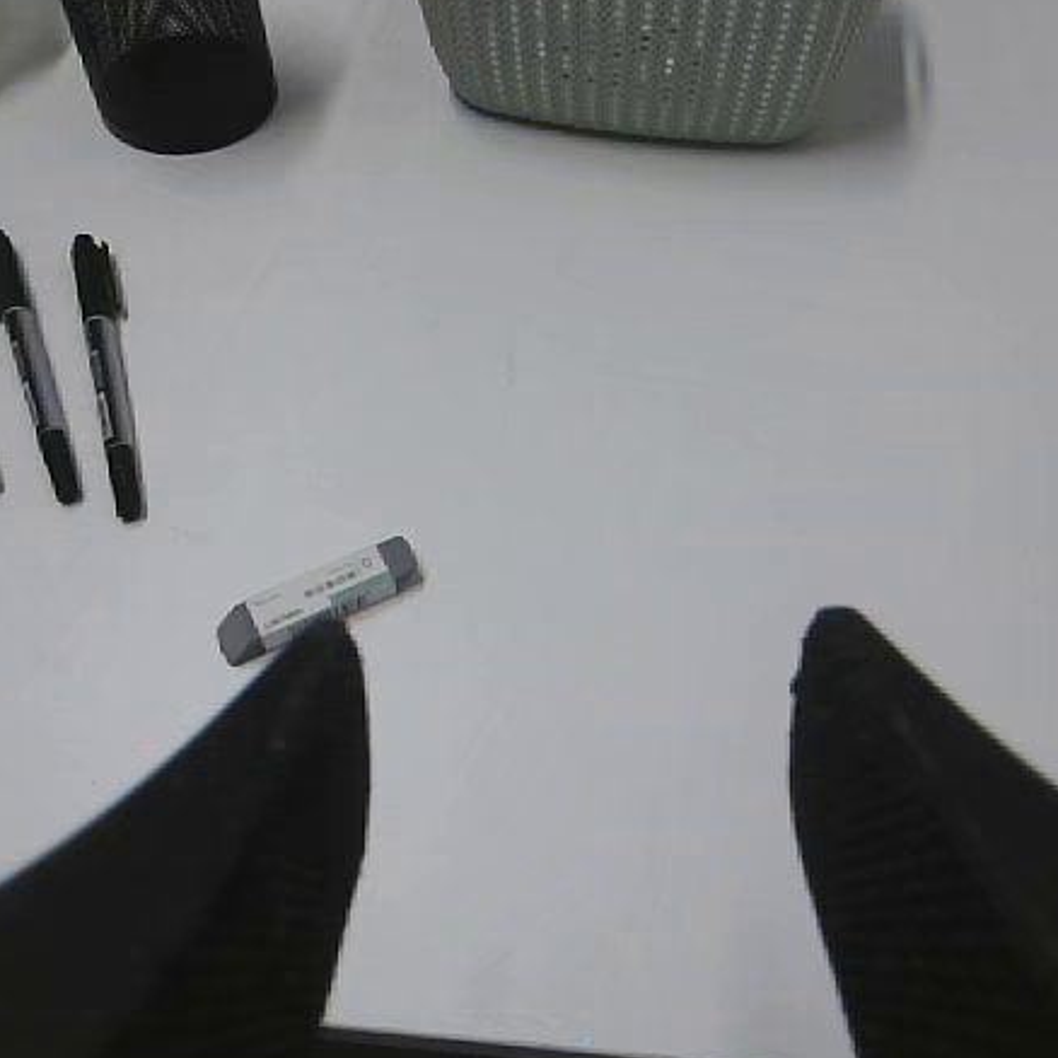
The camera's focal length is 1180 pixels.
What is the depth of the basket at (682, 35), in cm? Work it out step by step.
True size ≈ 17.5 cm
Opposite edges: (431, 36), (858, 36)
Size in the image = 858 − 431 = 427 px
Distance = focal length × true size / size in the image = 1180 × 17.5 / 427 = 48.4 cm
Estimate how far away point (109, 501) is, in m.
0.40
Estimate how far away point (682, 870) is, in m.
0.33
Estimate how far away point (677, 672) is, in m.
0.37
